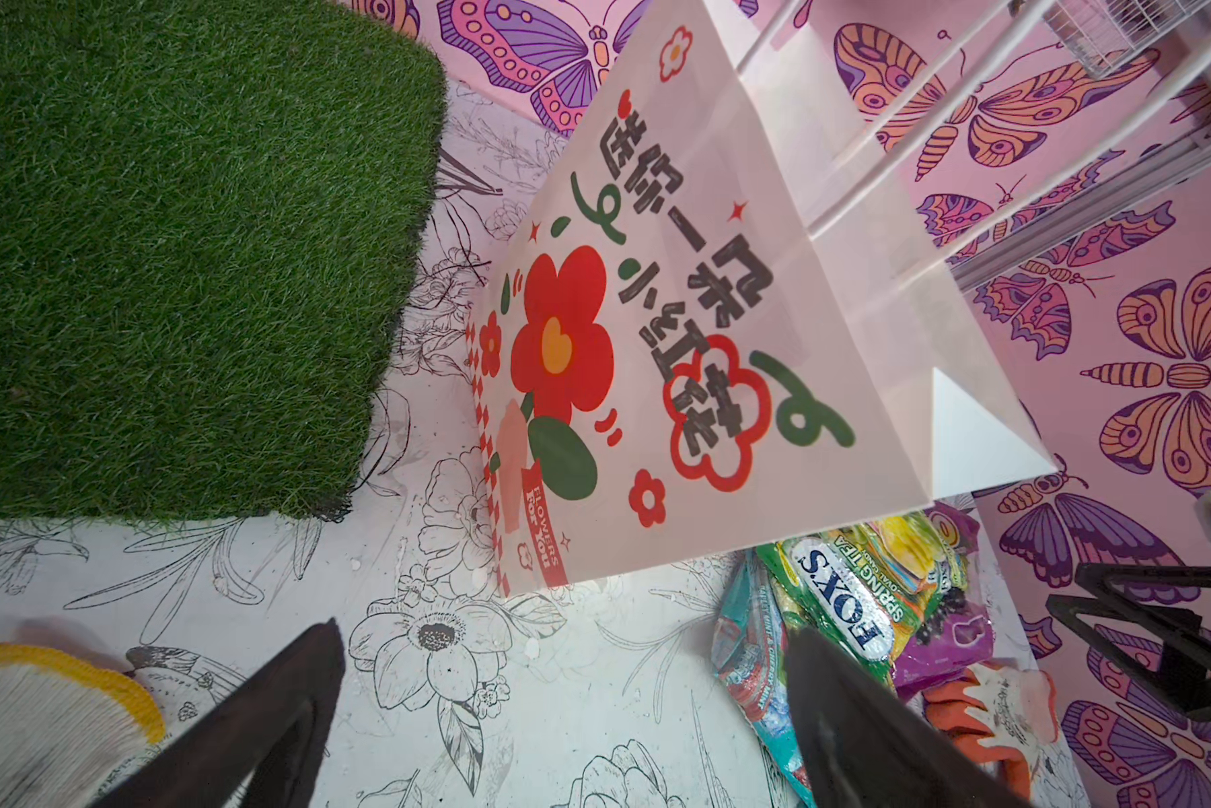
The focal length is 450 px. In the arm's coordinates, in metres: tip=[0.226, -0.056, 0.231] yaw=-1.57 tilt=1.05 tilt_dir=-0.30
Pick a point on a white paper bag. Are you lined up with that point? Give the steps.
White paper bag: pixel (722, 394)
Going straight down, the gripper lands at: (392, 660)
Error right in the picture ≈ 0.062 m
Error up in the picture ≈ 0.075 m
Picture right, in the arm's axes = (cos(yaw), sin(yaw)) = (cos(-1.57), sin(-1.57)) = (0.001, -1.000)
Picture up, in the arm's axes = (-sin(yaw), cos(yaw)) = (1.000, 0.001)
Move = error right × picture right + error up × picture up = 0.062 × (0.001, -1.000) + 0.075 × (1.000, 0.001) = (0.075, -0.062) m
Goal = tip + move = (0.226, -0.056) + (0.075, -0.062) = (0.301, -0.118) m
Length of the move = √(0.075² + (-0.062)²) = 0.097 m
Lined up (within 0.02 m)? 0.097 ≥ 0.02, so no
